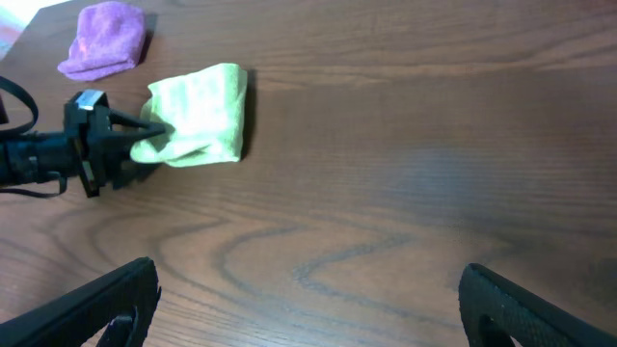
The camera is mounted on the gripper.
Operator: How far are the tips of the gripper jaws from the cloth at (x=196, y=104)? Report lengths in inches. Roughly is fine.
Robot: 14 inches
